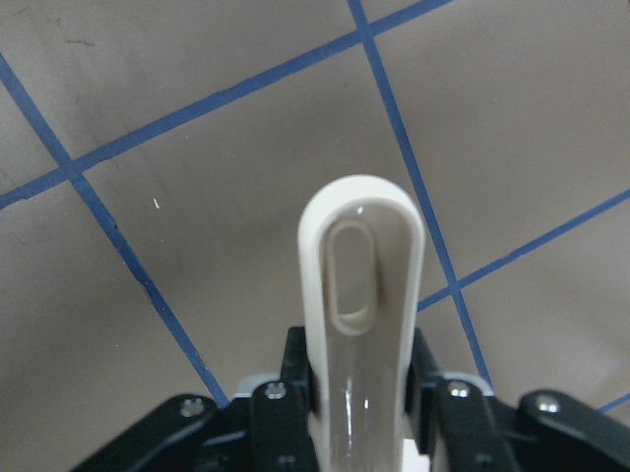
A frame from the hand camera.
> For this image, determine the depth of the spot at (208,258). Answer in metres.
0.369 metres.
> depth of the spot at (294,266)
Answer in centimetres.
39.0 centimetres.
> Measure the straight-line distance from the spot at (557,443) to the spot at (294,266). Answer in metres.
0.303 metres.
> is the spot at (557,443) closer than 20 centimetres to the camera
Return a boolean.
True
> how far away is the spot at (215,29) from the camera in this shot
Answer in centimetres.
32.3 centimetres.
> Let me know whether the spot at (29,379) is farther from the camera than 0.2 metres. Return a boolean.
True
